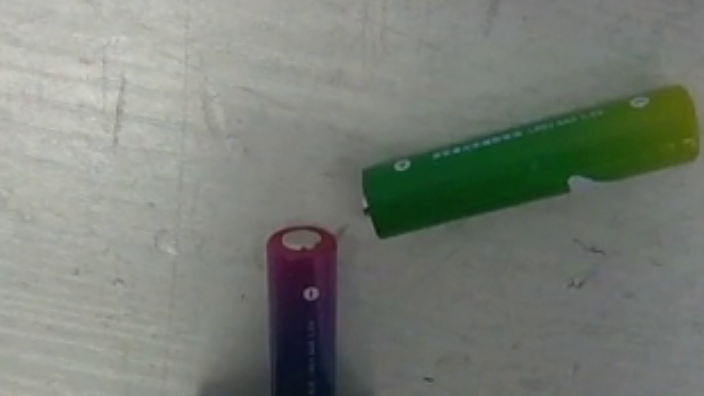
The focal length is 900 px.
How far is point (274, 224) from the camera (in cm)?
13.3
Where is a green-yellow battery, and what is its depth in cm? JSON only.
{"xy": [648, 133], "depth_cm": 11.2}
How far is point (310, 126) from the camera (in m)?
0.125
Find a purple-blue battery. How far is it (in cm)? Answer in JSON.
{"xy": [304, 249], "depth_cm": 12.7}
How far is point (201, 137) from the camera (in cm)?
12.8
